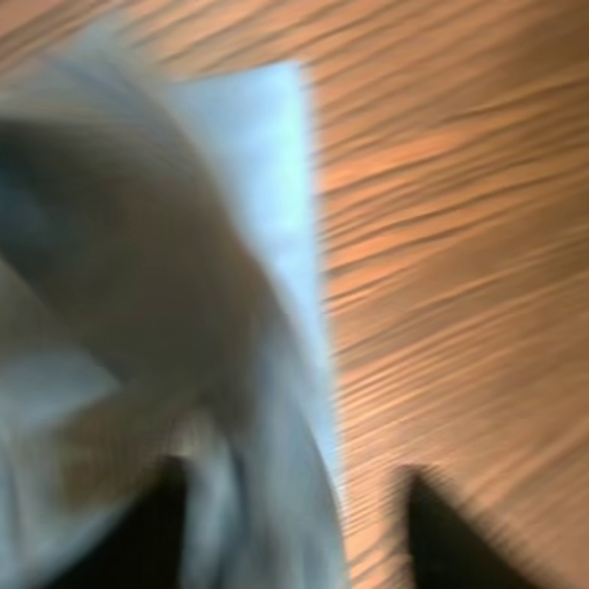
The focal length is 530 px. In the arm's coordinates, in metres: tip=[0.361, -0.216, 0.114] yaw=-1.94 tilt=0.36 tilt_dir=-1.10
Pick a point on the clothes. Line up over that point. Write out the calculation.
Clothes: pixel (22, 280)
Spot straight below the gripper: (223, 319)
Error right in the picture: about -0.074 m
Error up in the picture: about 0.019 m
Picture right, in the arm's axes = (cos(yaw), sin(yaw)) = (cos(-1.94), sin(-1.94)) = (-0.361, -0.933)
Picture up, in the arm's axes = (-sin(yaw), cos(yaw)) = (0.933, -0.361)
Move = error right * picture right + error up * picture up = -0.074 * (-0.361, -0.933) + 0.019 * (0.933, -0.361) = (0.044, 0.062) m
Goal = tip + move = (0.361, -0.216) + (0.044, 0.062) = (0.405, -0.154) m
Length of the move = sqrt(0.044^2 + 0.062^2) = 0.076 m
Lined up before moving (within 0.02 m)? 0.076 >= 0.02, so no
